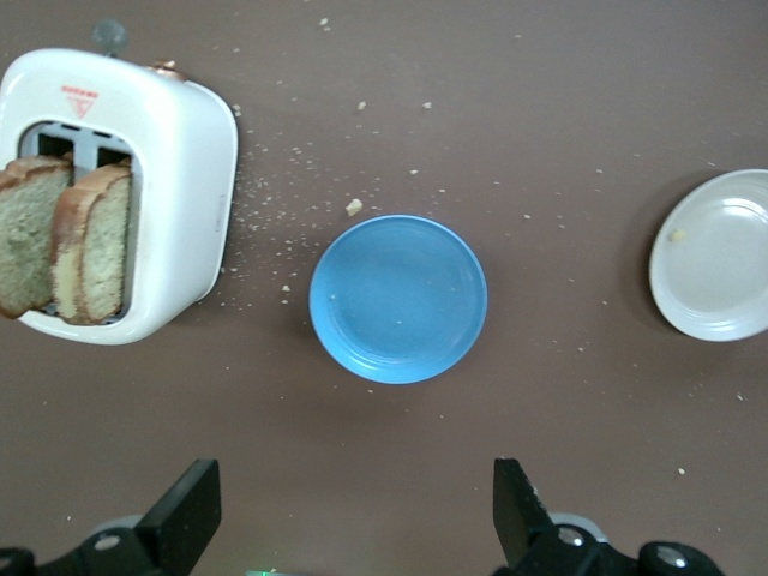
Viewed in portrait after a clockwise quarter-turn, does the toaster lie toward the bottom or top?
Top.
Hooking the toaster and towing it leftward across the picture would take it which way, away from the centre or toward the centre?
Away from the centre.
